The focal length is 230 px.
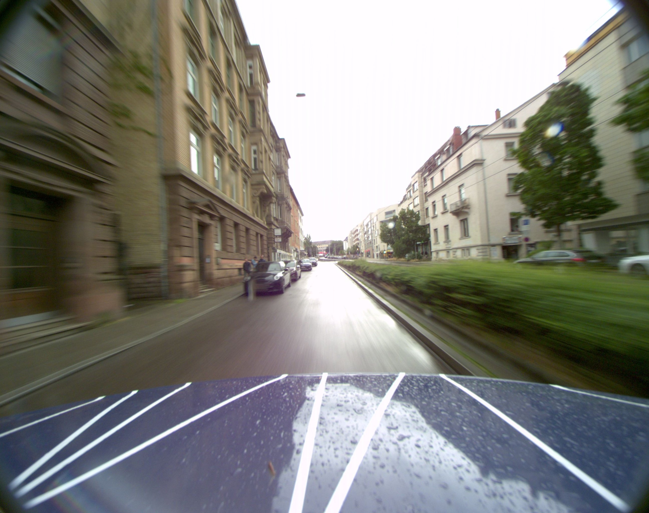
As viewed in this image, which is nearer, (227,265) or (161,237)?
(161,237)

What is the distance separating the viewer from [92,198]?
17.4ft

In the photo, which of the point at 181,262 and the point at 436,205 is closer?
the point at 181,262

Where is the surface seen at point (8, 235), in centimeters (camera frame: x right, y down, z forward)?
(-602, -45, 433)

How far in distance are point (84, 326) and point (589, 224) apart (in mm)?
29685

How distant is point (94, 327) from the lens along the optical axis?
532cm

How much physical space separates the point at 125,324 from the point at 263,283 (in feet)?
14.4

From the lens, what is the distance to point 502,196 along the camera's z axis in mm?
24981

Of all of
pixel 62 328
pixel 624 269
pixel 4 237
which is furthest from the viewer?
pixel 624 269

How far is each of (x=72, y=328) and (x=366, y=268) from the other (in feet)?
38.4

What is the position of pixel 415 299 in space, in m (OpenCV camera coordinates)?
(2.45, 1.12, 6.24)

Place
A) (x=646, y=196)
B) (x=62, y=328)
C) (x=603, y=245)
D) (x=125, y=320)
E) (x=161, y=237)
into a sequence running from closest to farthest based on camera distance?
(x=62, y=328), (x=125, y=320), (x=161, y=237), (x=646, y=196), (x=603, y=245)

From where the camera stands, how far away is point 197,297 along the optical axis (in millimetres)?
9457

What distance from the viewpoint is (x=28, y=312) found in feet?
14.9

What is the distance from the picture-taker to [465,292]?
3.83 metres

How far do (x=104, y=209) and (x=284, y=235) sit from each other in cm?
2438

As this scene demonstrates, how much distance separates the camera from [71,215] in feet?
16.7

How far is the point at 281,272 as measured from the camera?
35.7ft

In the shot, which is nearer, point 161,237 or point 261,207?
point 161,237

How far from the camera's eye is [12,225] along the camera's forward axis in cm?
438

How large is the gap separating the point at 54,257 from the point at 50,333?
5.32ft

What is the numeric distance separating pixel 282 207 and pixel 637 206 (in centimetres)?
2957

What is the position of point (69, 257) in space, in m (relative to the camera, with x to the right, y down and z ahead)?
(-5.69, -0.03, 5.07)
